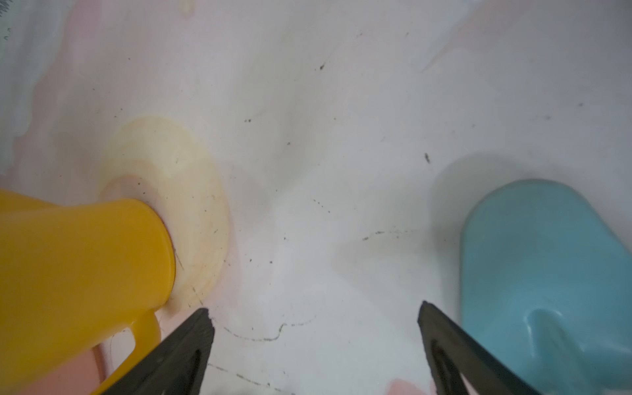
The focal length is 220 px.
Relative to the hand, does the yellow watering can at 68,273 fall on the left or right? Reply in plain English. -> The yellow watering can at 68,273 is positioned to the gripper's left.
Forward gap along the gripper's axis between gripper tips and the yellow watering can at 68,273? Reply in plain English. -> The approach-axis offset between the TCP and the yellow watering can at 68,273 is 0.025 meters.
